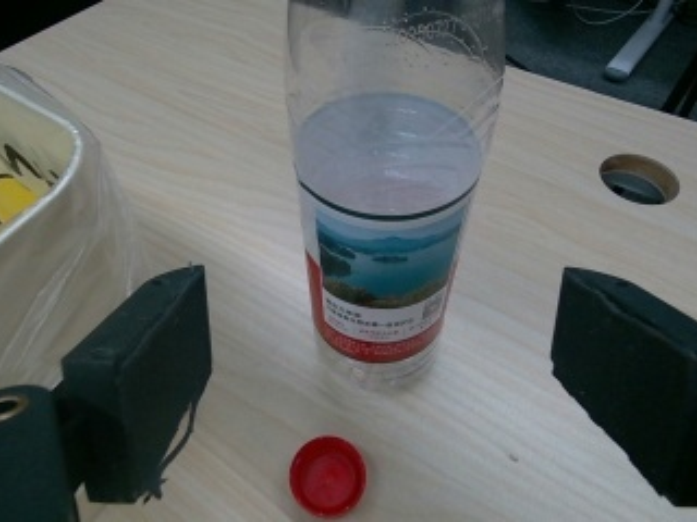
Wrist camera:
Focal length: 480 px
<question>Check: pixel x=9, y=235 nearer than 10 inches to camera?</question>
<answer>yes</answer>
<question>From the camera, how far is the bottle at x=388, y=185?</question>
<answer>5.1 inches</answer>
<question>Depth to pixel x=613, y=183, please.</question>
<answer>13.0 inches</answer>
